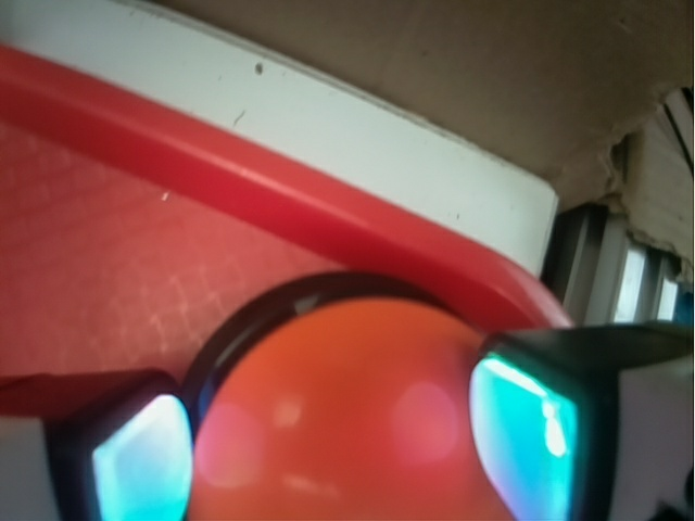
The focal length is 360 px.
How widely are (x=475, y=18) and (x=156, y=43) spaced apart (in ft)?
0.33

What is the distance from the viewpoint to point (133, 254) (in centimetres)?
10.2

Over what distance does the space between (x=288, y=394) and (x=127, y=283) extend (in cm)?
6.2

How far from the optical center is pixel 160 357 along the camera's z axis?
0.10 m

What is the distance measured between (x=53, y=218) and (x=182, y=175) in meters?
0.04

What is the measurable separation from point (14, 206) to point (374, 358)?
0.11 m

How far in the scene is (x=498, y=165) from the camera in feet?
0.43

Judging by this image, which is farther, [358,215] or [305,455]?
[358,215]

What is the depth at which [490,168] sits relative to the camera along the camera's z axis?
129 mm

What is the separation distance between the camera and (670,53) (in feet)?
0.24

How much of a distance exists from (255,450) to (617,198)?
13.5 cm

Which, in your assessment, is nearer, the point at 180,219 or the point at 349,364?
the point at 349,364

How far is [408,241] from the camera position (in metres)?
0.10

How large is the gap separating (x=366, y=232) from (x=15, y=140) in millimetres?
110

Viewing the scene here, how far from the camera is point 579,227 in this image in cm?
12.9

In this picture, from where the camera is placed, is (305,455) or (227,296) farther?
(227,296)

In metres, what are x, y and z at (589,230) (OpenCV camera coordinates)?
(0.096, -0.013, 0.127)

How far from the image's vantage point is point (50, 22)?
0.356ft

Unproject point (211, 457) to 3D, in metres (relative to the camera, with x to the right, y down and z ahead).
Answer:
(-0.023, 0.037, 0.067)

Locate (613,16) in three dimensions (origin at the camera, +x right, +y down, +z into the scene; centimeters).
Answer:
(6.6, -5.8, 7.3)

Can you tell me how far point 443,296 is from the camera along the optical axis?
105mm

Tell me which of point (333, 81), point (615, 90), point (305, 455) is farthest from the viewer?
point (333, 81)

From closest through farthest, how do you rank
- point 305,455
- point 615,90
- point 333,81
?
point 305,455
point 615,90
point 333,81
